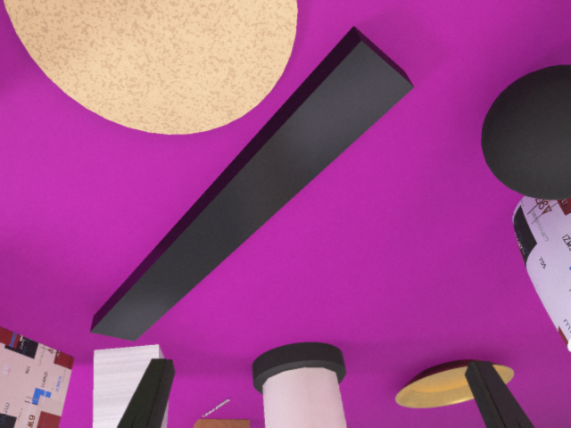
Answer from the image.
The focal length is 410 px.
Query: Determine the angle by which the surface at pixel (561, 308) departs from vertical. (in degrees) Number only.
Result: 1
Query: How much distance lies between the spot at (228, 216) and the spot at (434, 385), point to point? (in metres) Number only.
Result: 0.408
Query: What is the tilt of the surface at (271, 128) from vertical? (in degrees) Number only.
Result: 1
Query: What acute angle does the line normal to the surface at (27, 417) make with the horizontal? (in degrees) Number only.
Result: 0
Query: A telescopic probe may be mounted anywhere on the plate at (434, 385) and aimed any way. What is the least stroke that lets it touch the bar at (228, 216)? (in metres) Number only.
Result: 0.294
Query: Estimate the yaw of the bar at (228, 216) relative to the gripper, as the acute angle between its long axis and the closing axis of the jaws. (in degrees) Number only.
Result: 51
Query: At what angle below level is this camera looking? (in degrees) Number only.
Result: 41
